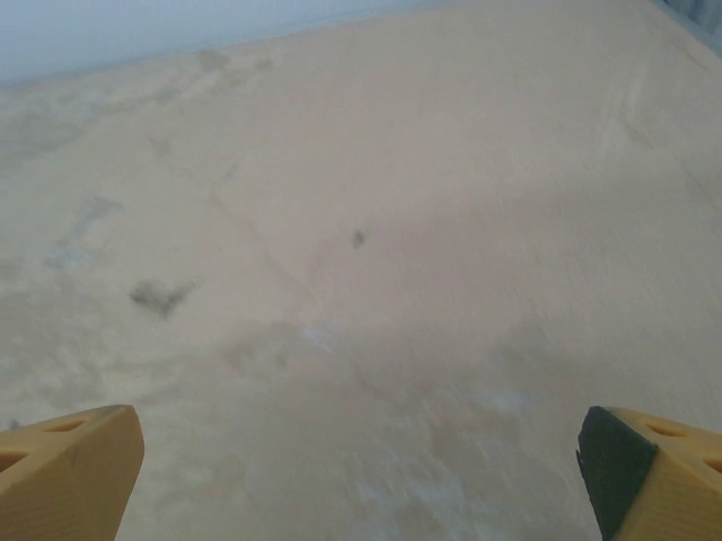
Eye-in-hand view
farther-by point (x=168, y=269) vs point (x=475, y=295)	3.8 centimeters
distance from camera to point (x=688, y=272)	17.4 centimeters
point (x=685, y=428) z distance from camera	8.0 centimeters
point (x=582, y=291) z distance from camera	17.6 centimeters
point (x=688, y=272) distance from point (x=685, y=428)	12.2 centimeters
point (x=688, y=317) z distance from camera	16.2 centimeters
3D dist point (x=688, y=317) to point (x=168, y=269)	22.5 centimeters
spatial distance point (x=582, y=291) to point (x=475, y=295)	4.2 centimeters
